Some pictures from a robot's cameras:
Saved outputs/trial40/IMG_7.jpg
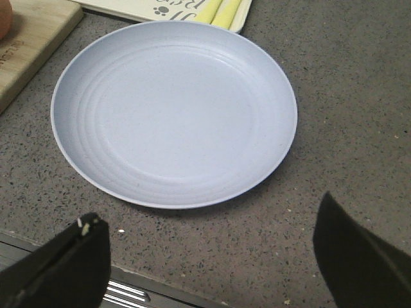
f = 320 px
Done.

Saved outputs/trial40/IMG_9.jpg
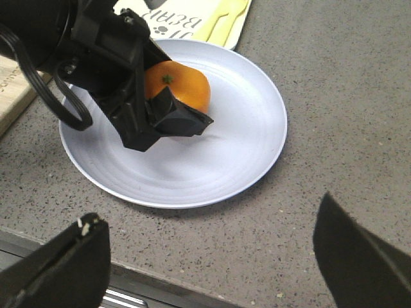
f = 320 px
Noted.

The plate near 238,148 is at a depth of 0.33m.
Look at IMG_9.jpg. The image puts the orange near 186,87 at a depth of 0.29m.
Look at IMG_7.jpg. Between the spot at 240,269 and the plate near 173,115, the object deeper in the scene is the plate near 173,115.
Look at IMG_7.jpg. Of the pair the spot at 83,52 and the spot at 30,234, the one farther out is the spot at 83,52.
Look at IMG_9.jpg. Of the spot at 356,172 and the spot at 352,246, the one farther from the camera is the spot at 356,172.
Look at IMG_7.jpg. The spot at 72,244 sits 0.09m from the camera.
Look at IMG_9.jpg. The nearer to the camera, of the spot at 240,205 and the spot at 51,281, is the spot at 51,281.
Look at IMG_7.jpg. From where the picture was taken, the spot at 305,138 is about 0.32m away.
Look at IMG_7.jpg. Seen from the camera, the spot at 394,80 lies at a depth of 0.37m.
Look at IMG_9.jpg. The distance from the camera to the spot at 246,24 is 0.47m.
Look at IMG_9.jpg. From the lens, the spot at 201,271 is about 0.26m away.
